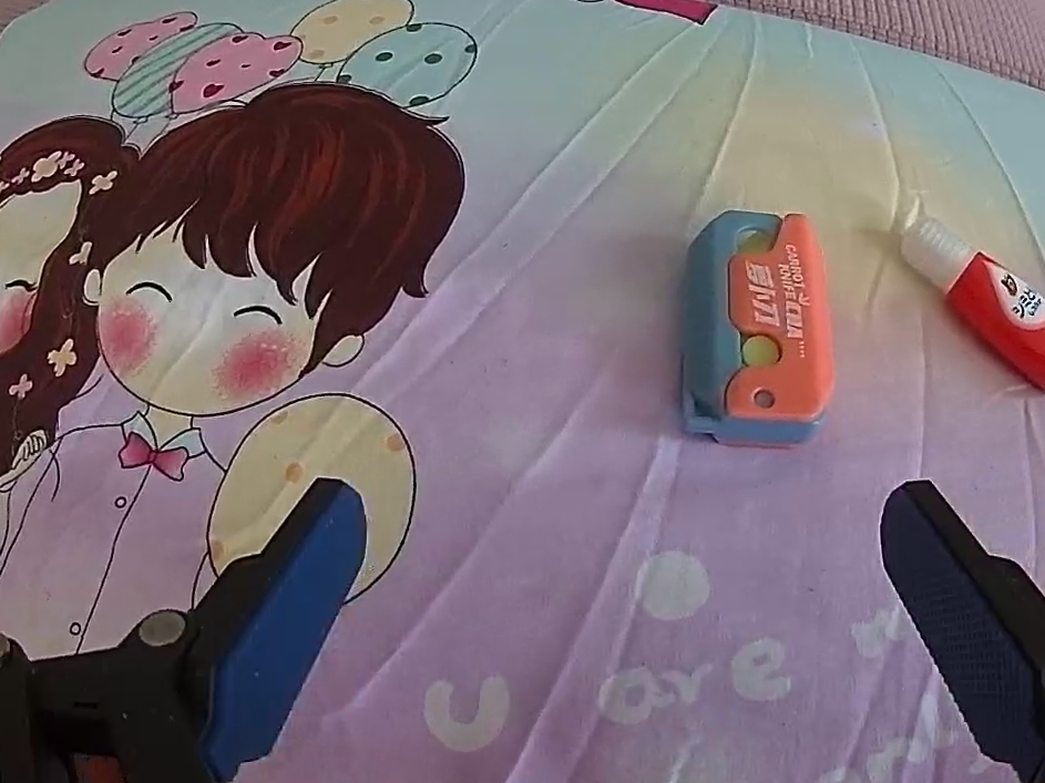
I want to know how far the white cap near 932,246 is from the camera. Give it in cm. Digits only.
20.9
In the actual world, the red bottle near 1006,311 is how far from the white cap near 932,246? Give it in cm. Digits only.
3.4
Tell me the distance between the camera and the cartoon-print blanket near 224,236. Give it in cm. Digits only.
20.4
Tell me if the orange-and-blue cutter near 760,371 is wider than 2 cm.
Yes.
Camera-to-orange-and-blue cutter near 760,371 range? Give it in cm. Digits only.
17.3
